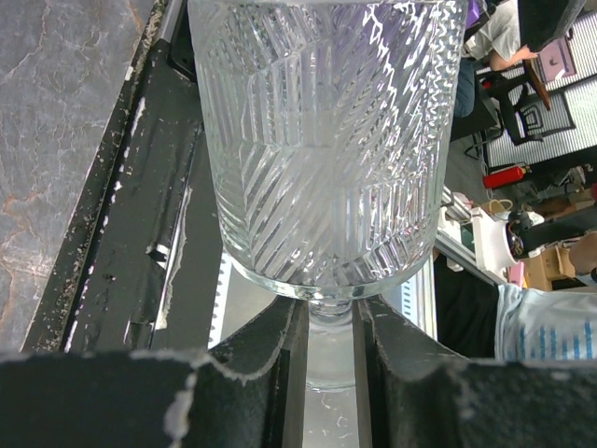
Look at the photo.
* **deeper object, the spot at pixel [103, 116] vs the spot at pixel [482, 322]:** spot at pixel [482, 322]
* **deeper object, the spot at pixel [256, 79] vs the spot at pixel [92, 314]:** spot at pixel [92, 314]
* **deeper object, the spot at pixel [233, 284] vs the spot at pixel [298, 77]:** spot at pixel [233, 284]
